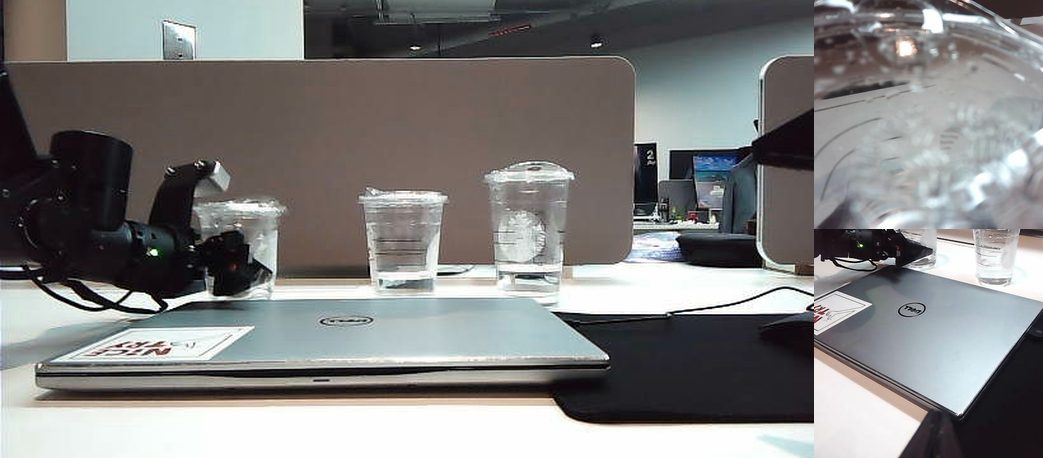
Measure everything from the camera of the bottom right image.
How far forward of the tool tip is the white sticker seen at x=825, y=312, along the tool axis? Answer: 26.3 centimeters.
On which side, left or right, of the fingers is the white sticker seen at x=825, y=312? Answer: Left.
